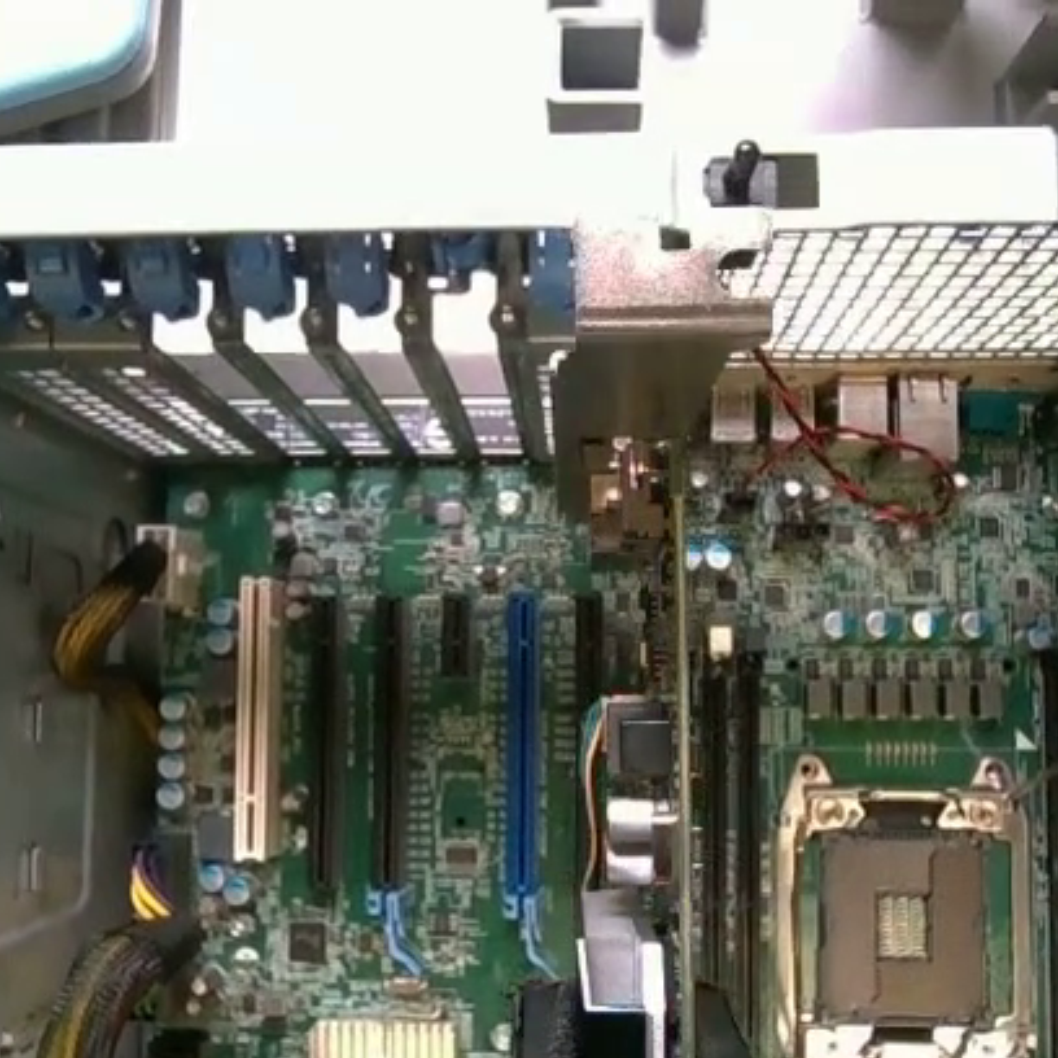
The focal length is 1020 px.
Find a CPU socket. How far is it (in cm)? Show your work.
Position in the image: (895, 919)
Opposite edges: (776, 938), (1028, 938)
Size in the image = 1028 - 776 = 252 px
Physical size ~ 7.6 cm
Depth = focal length * physical size / size in the image = 1020 * 7.6 / 252 = 30.8 cm
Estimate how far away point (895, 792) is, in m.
0.308
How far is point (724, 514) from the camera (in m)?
0.321
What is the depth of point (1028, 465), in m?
0.318
